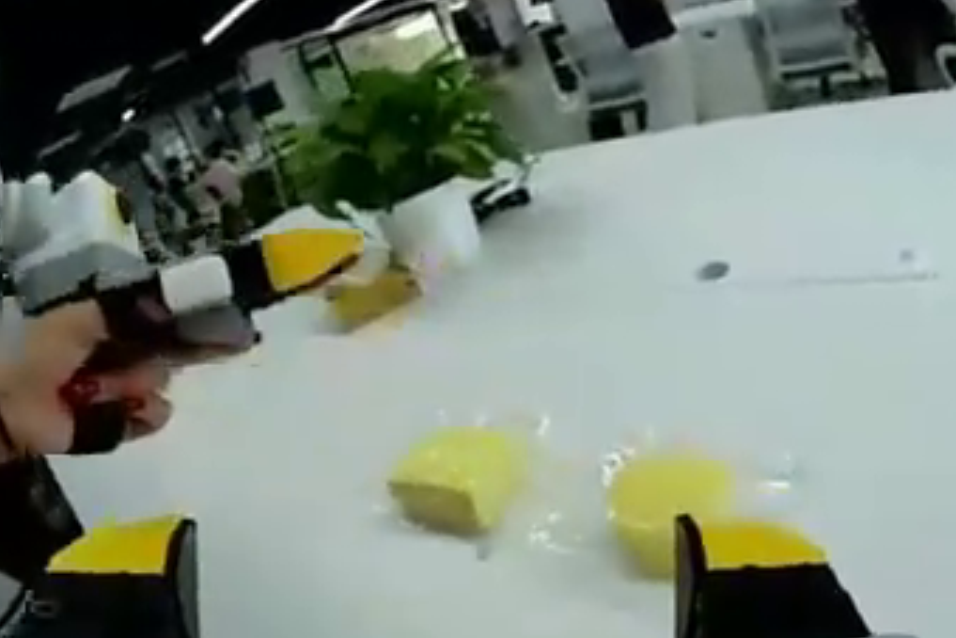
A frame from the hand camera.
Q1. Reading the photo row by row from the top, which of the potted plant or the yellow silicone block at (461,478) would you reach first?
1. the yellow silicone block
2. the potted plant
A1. 2

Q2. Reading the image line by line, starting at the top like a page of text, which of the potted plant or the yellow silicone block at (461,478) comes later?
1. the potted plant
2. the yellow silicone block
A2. 2

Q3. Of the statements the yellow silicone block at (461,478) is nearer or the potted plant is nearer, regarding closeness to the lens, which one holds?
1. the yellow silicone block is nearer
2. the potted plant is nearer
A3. 1

